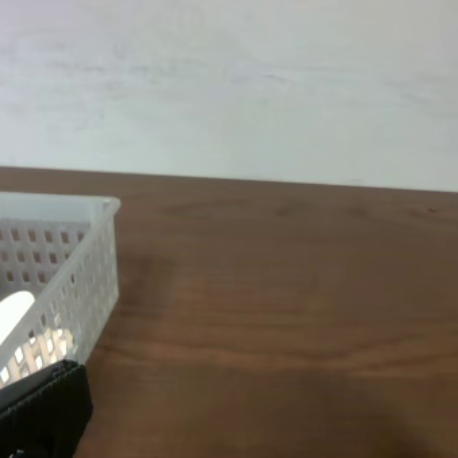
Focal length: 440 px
<question>Right or left: which way to slide the gripper toward the white basket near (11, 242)?</question>
<answer>Left!</answer>
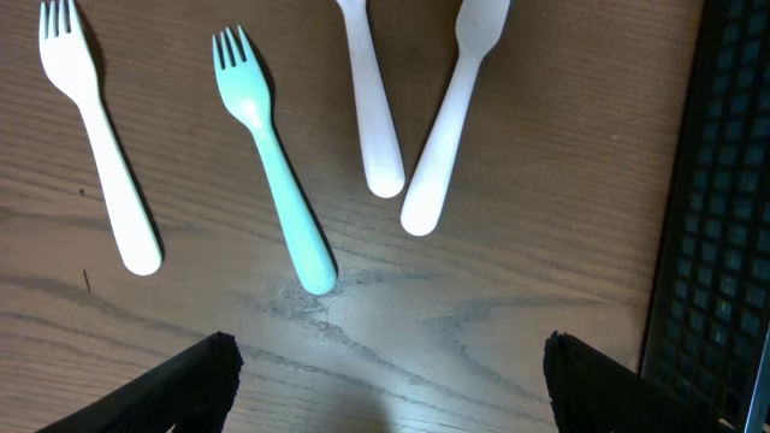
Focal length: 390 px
<question>Right or left: which way to slide the gripper toward the white spoon near (474, 34)?</question>
<answer>Right!</answer>
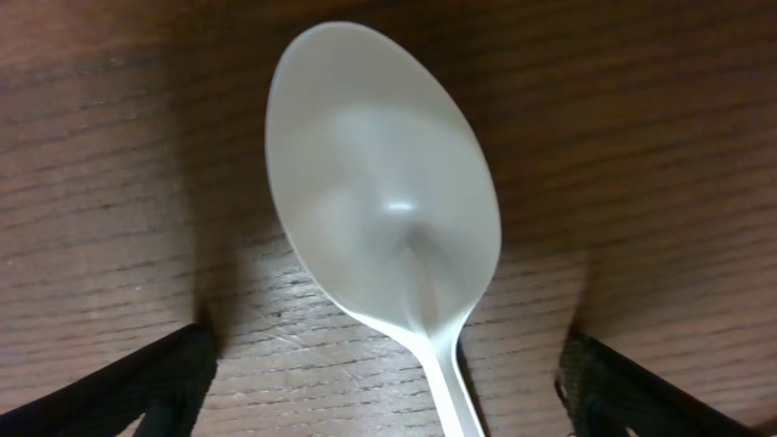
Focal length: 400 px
<question>Right or left: which way to slide the gripper toward the white handle?</question>
<answer>Right!</answer>
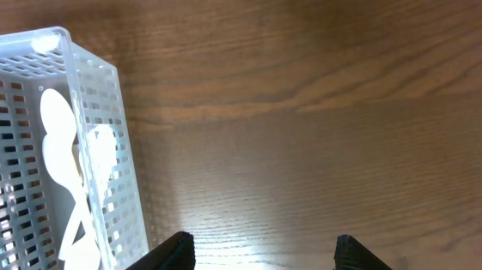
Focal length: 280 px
<question>Right or left: which way to slide the gripper toward the white basket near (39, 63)?</question>
<answer>Left!</answer>
